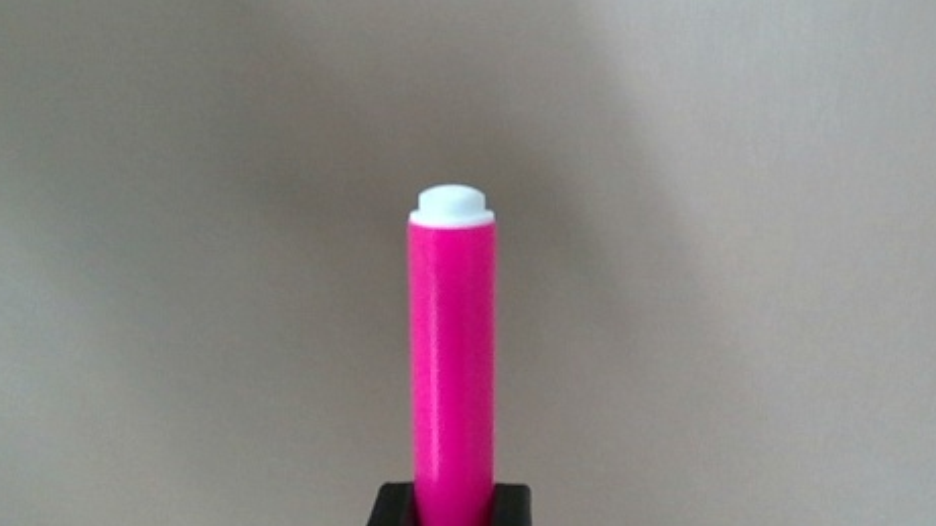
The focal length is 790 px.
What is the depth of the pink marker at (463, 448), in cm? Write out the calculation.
True size ≈ 1.5 cm
Opposite edges: (413, 448), (494, 448)
Size in pixels = 494 − 413 = 81 px
Distance = focal length × true size ÷ size in pixels = 790 × 1.5 ÷ 81 = 14.6 cm
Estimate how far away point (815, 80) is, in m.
0.303
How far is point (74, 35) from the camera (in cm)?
33.6
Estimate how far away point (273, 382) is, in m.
0.375
